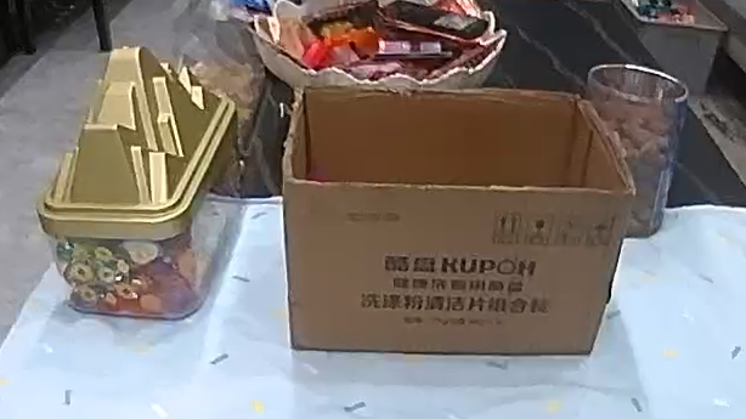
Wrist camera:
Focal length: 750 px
If the robot was trying to centre the gold lid, did its aim overshoot to the left?
no
Suppose you stand behind the camera facing the same way. Which shoulder, left or right, is the gold lid closer to?
left
